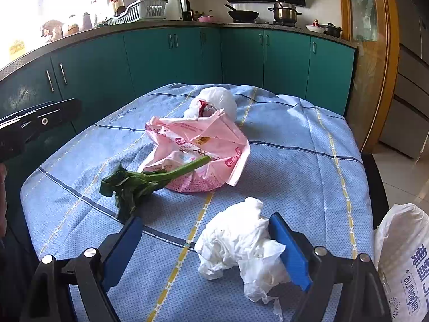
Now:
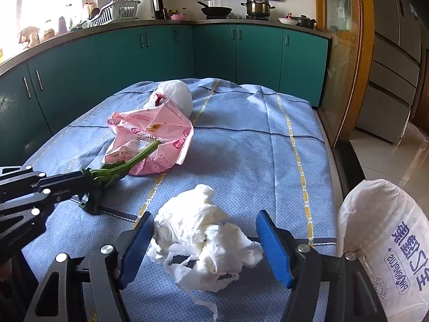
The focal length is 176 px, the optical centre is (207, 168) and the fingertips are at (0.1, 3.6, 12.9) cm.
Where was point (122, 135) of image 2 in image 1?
[164, 145]
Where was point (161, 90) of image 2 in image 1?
[205, 97]
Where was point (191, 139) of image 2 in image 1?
[246, 158]
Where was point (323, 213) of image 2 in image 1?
[365, 240]
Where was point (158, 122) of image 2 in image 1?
[208, 135]
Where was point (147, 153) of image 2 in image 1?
[192, 167]
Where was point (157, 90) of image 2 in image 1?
[200, 96]
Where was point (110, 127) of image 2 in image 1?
[147, 133]
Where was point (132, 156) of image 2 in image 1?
[176, 169]
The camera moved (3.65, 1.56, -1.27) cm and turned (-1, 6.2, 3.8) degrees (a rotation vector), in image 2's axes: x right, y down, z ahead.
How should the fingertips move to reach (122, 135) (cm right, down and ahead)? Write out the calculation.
Match in image 1: (164, 145)
Lens distortion: too large to triangulate
Estimated depth ~ 19.5 cm
Right of the camera ~ -10.3 cm
Down from the camera ~ -4.0 cm
From the fingertips = (right, down, depth) - fingertips = (-10.3, -4.0, 19.5) - (0.1, 3.6, 12.9) = (-10.4, -7.6, 6.6) cm
Between the fingers? no
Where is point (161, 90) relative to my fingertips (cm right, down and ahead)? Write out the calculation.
Match in image 1: (205, 97)
Lens distortion: too large to triangulate
Estimated depth ~ 25.3 cm
Right of the camera ~ -7.3 cm
Down from the camera ~ -12.3 cm
From the fingertips = (right, down, depth) - fingertips = (-7.3, -12.3, 25.3) - (0.1, 3.6, 12.9) = (-7.4, -15.9, 12.4) cm
Between the fingers? no
